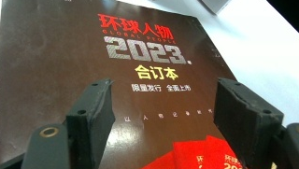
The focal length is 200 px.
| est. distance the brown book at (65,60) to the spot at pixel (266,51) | 12.6in. |
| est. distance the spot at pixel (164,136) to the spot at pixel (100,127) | 2.7in. |
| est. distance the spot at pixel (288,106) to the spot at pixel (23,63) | 11.0in. |
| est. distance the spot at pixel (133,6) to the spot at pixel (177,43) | 2.4in. |
